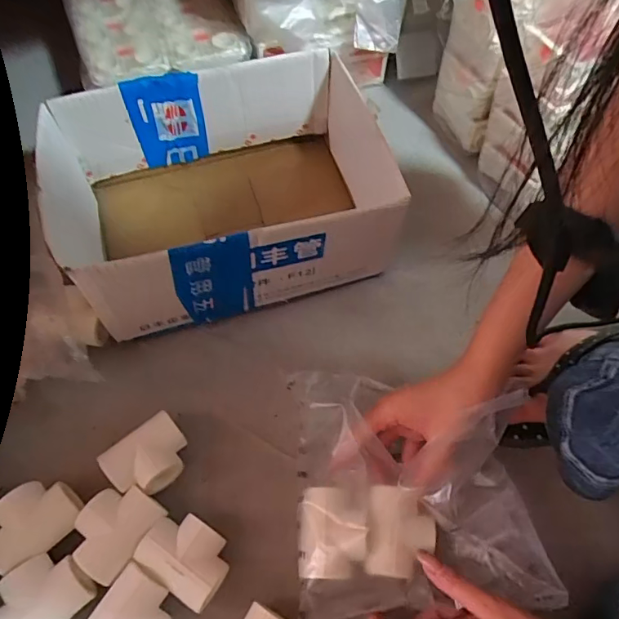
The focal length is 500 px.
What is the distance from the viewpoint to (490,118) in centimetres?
54.3

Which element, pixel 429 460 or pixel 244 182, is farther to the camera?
pixel 244 182

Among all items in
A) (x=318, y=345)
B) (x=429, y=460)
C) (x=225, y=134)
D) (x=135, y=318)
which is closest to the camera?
(x=429, y=460)

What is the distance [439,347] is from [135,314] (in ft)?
0.949

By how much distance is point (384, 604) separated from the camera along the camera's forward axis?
356 mm

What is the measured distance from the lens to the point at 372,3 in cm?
52.7

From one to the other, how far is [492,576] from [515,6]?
1.618 ft

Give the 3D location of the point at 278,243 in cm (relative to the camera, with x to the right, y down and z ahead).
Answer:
(-2.5, -5.3, 40.3)

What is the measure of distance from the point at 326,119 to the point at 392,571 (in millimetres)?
445

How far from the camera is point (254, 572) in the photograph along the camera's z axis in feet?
1.273

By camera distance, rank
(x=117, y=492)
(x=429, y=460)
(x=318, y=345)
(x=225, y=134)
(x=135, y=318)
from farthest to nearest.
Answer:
(x=225, y=134)
(x=318, y=345)
(x=135, y=318)
(x=117, y=492)
(x=429, y=460)

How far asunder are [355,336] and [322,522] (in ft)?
0.607

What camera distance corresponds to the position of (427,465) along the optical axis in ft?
1.150

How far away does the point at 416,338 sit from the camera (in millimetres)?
498

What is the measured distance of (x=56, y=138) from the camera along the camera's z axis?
45.5 centimetres

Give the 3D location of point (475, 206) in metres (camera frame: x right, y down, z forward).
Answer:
(0.186, -0.116, 0.557)

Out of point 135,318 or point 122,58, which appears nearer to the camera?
point 135,318

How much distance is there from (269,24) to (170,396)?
38.6 centimetres

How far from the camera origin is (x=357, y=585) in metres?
0.359

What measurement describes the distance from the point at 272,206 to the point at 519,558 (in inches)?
16.14

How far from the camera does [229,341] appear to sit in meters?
0.475

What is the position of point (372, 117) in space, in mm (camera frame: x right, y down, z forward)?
(57, -174, 450)
